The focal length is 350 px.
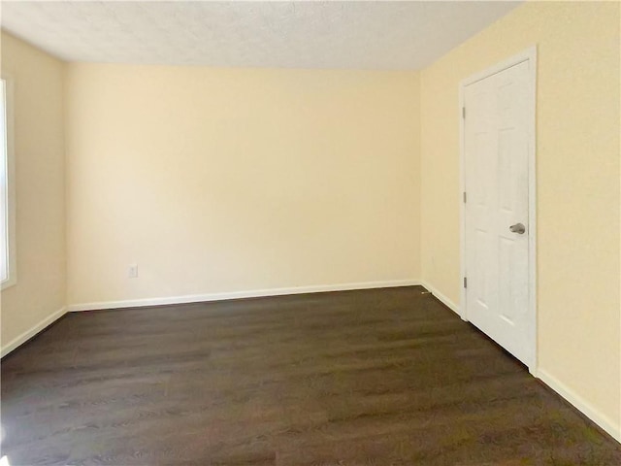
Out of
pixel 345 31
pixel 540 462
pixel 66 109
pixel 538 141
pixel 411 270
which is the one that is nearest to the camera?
pixel 540 462

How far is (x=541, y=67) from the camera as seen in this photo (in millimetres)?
2168

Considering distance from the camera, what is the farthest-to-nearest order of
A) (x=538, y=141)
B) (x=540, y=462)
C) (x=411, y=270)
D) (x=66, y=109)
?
(x=411, y=270) → (x=66, y=109) → (x=538, y=141) → (x=540, y=462)

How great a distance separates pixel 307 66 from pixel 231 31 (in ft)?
3.58

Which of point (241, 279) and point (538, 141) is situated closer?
point (538, 141)

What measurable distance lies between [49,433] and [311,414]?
1377mm

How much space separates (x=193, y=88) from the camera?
3615 mm

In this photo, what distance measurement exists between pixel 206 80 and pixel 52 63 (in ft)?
4.48

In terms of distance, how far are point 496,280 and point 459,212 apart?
2.53 feet

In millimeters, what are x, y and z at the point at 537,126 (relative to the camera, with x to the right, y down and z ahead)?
(1436, -673, 2221)

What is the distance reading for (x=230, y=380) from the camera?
231 cm

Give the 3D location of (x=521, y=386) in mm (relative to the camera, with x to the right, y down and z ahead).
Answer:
(1314, 958, 2182)

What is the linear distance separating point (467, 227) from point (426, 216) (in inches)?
35.5

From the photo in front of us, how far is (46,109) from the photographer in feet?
10.4

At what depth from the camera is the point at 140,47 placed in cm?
303

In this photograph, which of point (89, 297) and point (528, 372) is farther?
point (89, 297)

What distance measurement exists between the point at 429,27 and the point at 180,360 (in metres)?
3.17

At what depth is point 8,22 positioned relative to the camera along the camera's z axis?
2.53 metres

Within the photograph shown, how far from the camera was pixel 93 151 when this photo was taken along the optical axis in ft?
11.6

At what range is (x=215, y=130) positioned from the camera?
370 cm

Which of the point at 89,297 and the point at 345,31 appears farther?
the point at 89,297

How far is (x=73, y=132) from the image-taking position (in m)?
3.47

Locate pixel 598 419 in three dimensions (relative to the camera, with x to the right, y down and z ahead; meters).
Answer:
(1.51, 0.98, 1.83)
